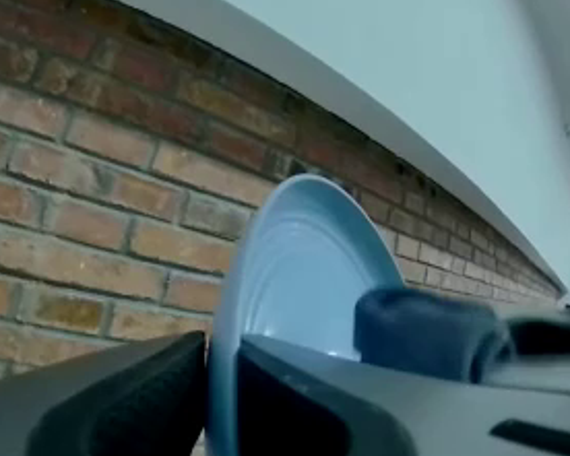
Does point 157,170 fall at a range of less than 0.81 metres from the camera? Yes.
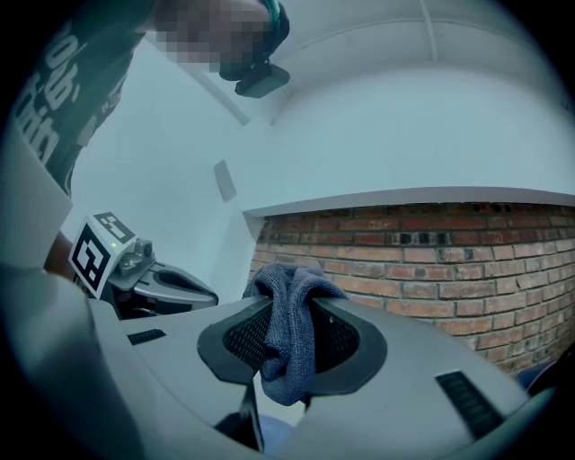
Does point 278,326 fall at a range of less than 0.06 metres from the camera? No.
